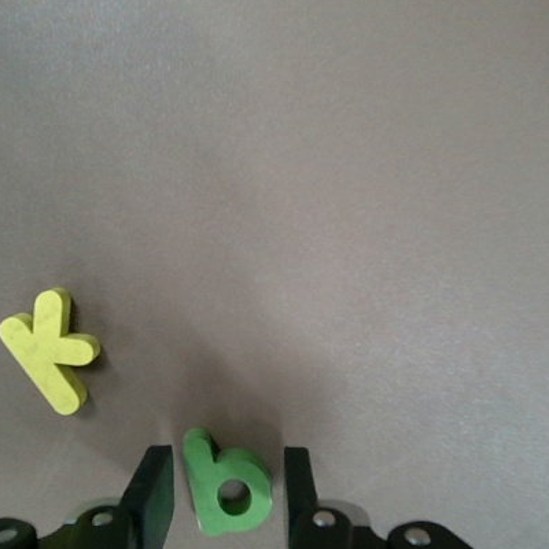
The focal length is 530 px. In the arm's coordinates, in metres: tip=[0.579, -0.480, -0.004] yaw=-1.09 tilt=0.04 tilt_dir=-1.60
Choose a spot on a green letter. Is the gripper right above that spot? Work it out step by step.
Green letter: pixel (224, 485)
Where the gripper would land: (226, 496)
Offset right in the image ~ -0.001 m
Offset up in the image ~ 0.004 m
Image right, in the arm's axes = (cos(yaw), sin(yaw)) = (cos(-1.09), sin(-1.09)) = (0.462, -0.887)
Image up, in the arm's axes = (-sin(yaw), cos(yaw)) = (0.887, 0.462)
Move = offset right * image right + offset up * image up = -0.001 * (0.462, -0.887) + 0.004 * (0.887, 0.462) = (0.003, 0.003) m
Target = tip + move = (0.579, -0.480) + (0.003, 0.003) = (0.582, -0.477) m
Distance to move = sqrt(0.003**2 + 0.003**2) = 0.004 m
Lined up (within 0.02 m)? 0.004 < 0.02, so yes
